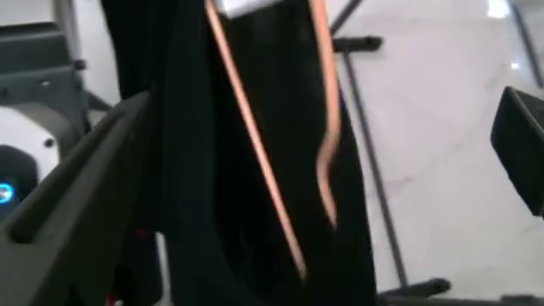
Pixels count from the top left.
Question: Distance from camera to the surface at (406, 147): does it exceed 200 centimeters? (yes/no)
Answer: No

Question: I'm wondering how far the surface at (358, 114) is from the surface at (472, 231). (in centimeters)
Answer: About 47.2 centimeters

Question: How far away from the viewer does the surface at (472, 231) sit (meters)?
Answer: About 1.318 meters

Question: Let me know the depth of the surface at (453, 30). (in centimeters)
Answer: About 148.9 centimeters

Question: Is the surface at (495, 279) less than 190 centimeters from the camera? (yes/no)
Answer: Yes

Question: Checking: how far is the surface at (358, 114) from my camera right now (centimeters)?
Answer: About 130.7 centimeters

